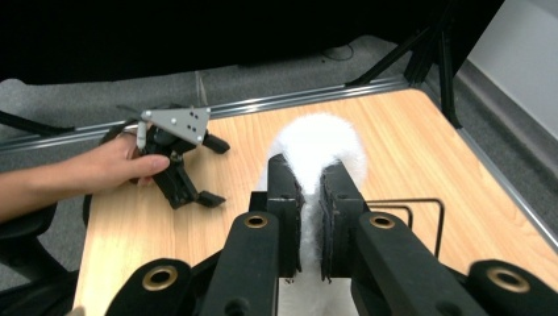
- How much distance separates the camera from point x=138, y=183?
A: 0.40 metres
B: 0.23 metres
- A
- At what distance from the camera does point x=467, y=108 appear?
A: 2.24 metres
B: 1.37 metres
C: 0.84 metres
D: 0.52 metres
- B
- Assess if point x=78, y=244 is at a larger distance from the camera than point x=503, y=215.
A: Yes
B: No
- A
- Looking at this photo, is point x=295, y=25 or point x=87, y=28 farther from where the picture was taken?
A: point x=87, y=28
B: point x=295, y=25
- B
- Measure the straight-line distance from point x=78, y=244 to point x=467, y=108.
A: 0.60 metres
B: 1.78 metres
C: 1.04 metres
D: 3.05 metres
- B
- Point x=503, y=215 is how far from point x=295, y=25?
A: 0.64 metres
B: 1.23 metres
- B
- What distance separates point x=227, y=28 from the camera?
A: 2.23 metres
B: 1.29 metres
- B
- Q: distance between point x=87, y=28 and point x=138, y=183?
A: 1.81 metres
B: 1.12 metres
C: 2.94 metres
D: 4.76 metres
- B
